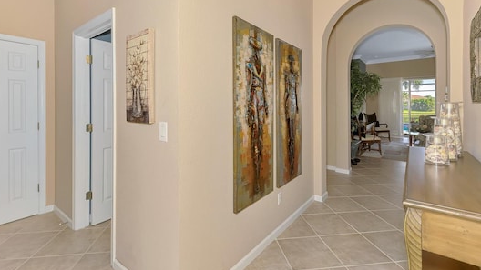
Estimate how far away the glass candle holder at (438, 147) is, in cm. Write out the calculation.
Opposite edges: (437, 134), (437, 164)
Physical span ≈ 21.7 cm
Span in the image = 164 - 134 = 30 px
Focal length ≈ 250 px
Distance from the camera = focal length * physical span / span in the image = 250 * 21.7 / 30 = 180.8 cm
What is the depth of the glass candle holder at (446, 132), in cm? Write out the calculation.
Opposite edges: (444, 117), (451, 160)
Physical span ≈ 31.5 cm
Span in the image = sqrt((451 - 444)^2 + (160 - 117)^2) = 44 px
Distance from the camera = focal length * physical span / span in the image = 250 * 31.5 / 44 = 179.0 cm
